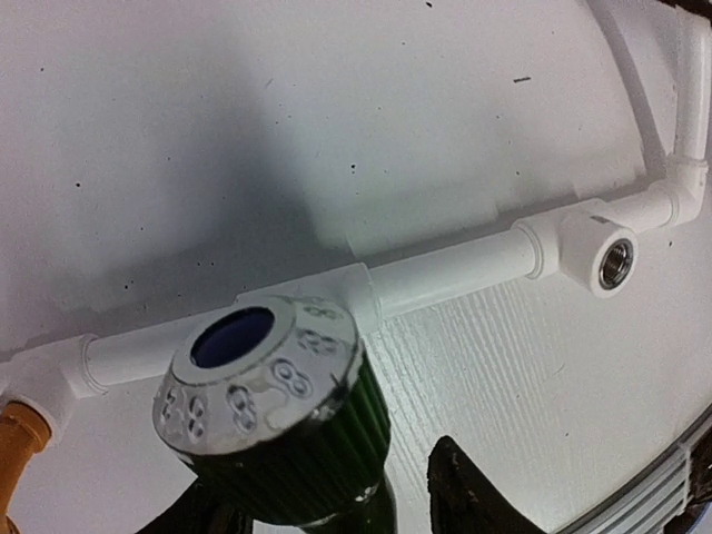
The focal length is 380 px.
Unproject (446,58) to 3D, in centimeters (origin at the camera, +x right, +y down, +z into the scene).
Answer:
(6.1, -12.2, 20.2)

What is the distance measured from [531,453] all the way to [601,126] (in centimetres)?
23.0

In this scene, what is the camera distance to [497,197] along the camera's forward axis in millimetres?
206

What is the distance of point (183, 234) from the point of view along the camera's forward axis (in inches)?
7.47

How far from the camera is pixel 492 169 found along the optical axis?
20.5 cm

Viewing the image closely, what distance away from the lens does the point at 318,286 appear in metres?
0.17

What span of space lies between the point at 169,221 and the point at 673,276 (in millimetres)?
357

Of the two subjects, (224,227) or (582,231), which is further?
(224,227)

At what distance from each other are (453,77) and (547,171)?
0.08 m

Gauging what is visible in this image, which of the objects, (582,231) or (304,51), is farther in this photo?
(304,51)

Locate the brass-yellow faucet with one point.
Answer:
[17, 439]

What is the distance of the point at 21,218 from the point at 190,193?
0.407 ft

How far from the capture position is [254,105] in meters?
0.19

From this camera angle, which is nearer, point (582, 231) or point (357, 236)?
point (582, 231)

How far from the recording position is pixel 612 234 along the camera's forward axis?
146 millimetres

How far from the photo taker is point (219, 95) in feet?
0.62

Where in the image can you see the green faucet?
[334, 445]

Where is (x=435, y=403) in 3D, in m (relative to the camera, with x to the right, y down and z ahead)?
(0.051, 0.082, 0.204)

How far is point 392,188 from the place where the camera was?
20.0cm
